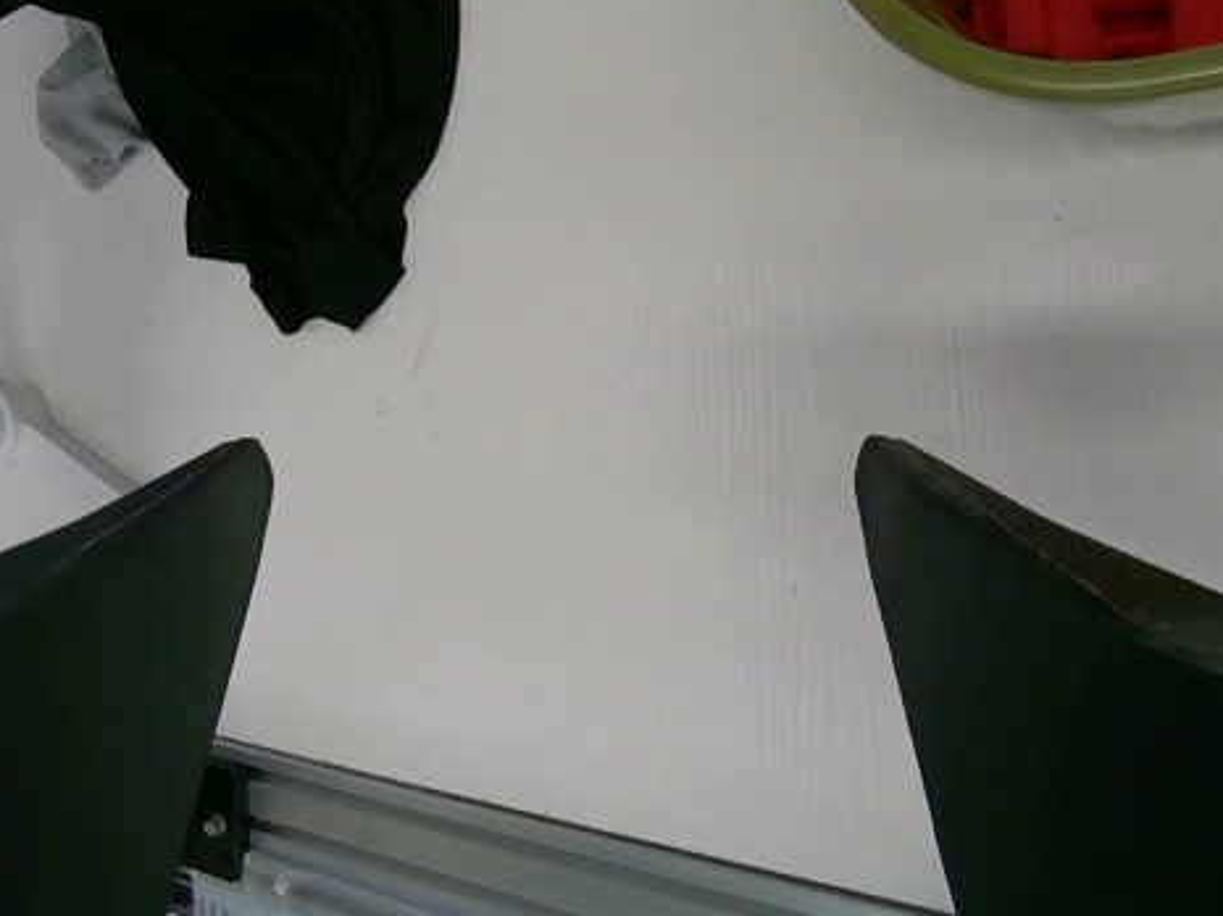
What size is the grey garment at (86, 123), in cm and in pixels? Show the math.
True span ≈ 9.4 cm
Edges: (58, 58), (111, 179)
Span in pixels = √((111 - 58)² + (179 - 58)²) = 132 px
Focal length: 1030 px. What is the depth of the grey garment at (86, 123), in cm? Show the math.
Depth = focal length · true span / span in pixels = 1030 · 9.4 / 132 = 73.3 cm
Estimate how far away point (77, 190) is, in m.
0.723
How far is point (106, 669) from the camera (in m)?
0.099
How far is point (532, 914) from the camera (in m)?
0.508
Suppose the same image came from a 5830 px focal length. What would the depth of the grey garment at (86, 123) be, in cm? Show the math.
Depth = focal length · true span / span in pixels = 5830 · 9.4 / 132 = 415.2 cm
